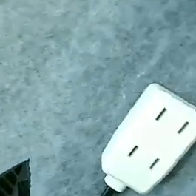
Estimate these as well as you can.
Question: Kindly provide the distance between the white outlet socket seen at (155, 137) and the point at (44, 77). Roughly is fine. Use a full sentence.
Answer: Measured point to point, the white outlet socket seen at (155, 137) and the point at (44, 77) are 6 centimeters apart.

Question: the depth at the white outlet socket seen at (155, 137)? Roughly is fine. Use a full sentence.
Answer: The white outlet socket seen at (155, 137) has a depth from the camera of 16 centimeters.

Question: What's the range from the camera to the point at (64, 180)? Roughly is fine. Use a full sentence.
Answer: The scene depth at the point at (64, 180) is 19 centimeters.

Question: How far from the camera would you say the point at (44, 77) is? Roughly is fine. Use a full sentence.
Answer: From the viewpoint of this photo, the point at (44, 77) is 17 centimeters away.

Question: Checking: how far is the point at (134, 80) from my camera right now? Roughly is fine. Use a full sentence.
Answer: From the lens, the point at (134, 80) is about 17 centimeters away.

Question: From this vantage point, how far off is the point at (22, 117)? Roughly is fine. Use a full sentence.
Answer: The camera's distance to the point at (22, 117) comes out to 18 centimeters.

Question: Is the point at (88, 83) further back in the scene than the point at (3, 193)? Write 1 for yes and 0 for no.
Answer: 1

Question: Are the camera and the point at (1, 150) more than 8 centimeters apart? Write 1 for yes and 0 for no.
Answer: 1

